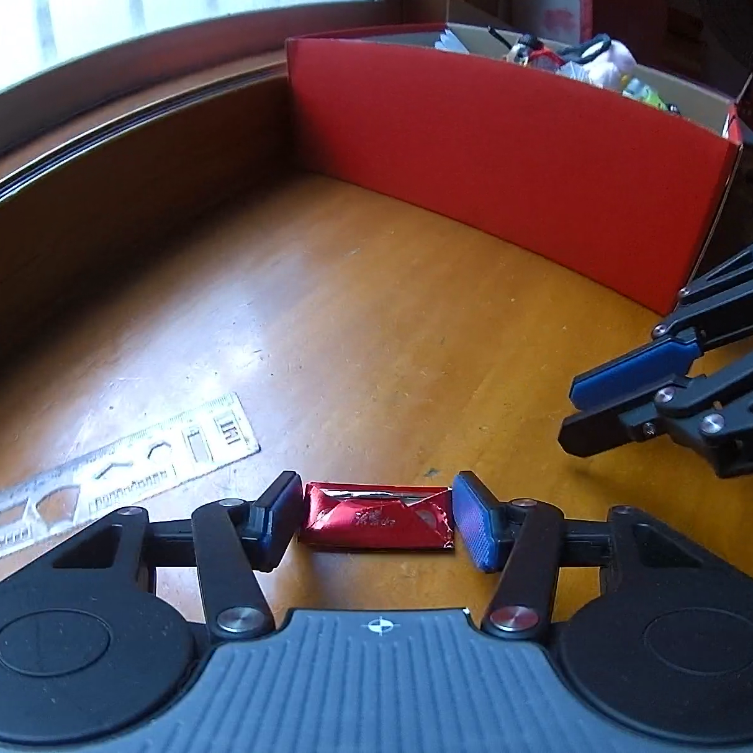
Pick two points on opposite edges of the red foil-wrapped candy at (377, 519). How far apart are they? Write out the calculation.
True size ≈ 2.2 cm
Endpoints: (376, 551), (379, 485)
Size in the image = √((379 − 376)² + (551 − 485)²) = 66 px
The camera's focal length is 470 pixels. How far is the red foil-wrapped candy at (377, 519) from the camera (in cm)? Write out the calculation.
Depth = focal length × true size / size in the image = 470 × 2.2 / 66 = 15.7 cm
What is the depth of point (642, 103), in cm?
18.3
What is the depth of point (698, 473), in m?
0.17
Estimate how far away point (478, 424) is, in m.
0.19
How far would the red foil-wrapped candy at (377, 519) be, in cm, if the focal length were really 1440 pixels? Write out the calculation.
Depth = focal length × true size / size in the image = 1440 × 2.2 / 66 = 48.0 cm
